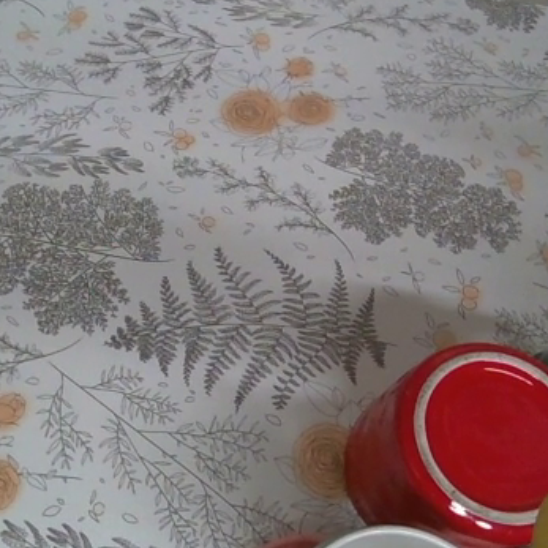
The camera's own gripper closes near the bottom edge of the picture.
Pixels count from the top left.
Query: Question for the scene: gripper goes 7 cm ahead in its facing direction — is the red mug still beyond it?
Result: Yes
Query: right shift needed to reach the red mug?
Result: Yes
